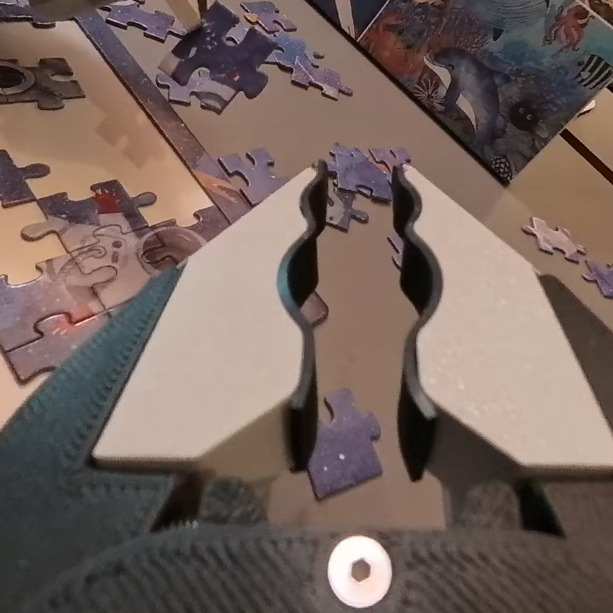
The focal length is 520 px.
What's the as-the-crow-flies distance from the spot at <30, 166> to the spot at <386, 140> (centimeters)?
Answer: 18.9 centimeters
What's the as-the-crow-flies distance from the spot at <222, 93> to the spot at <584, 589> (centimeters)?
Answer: 27.0 centimeters
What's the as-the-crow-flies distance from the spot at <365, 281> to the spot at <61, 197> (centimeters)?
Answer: 13.1 centimeters
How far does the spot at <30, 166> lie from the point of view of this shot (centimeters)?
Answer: 21.0 centimeters
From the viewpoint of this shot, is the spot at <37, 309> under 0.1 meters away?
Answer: nope
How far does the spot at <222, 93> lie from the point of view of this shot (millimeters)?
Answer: 269 millimeters
